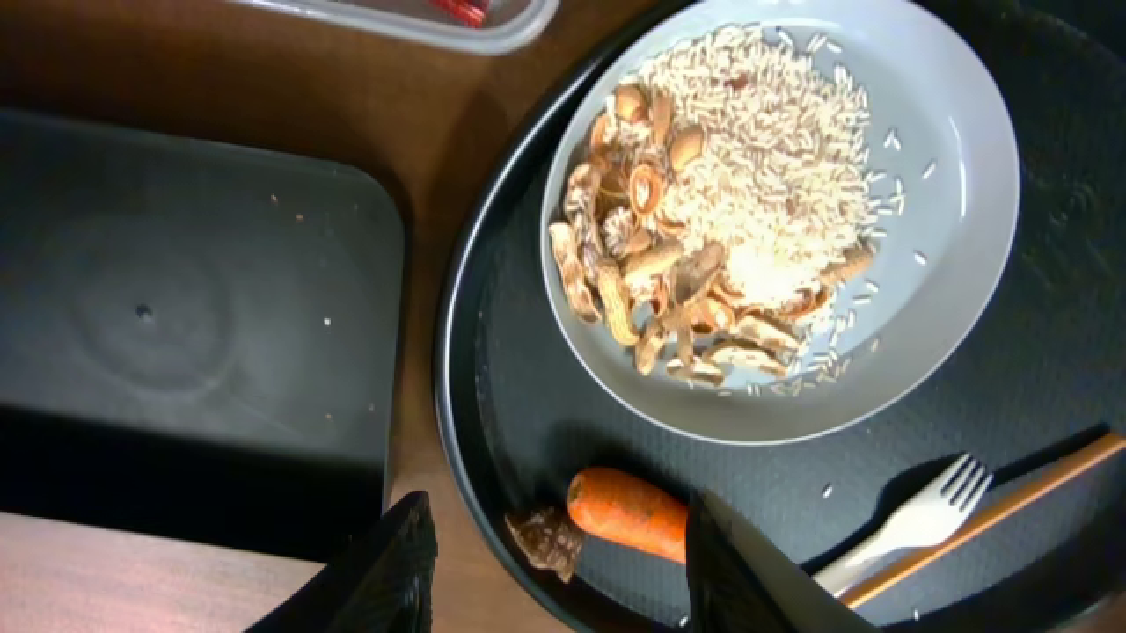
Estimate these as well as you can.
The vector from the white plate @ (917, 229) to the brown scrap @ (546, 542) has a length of 9 inches.
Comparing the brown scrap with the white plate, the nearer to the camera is the white plate.
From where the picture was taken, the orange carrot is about 11 inches away.
